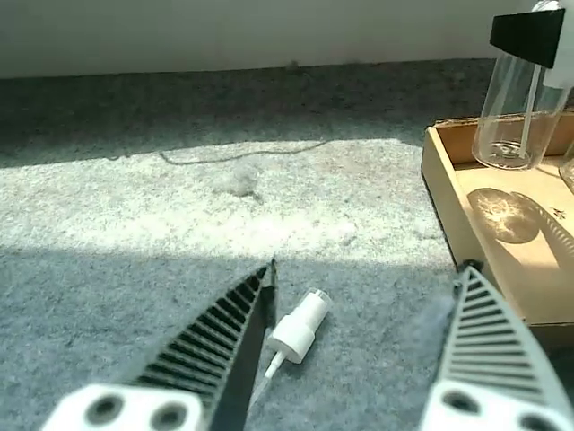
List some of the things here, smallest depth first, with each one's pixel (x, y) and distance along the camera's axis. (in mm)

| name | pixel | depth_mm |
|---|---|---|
| white spray pump | [291, 338] | 224 |
| cardboard box | [520, 224] | 279 |

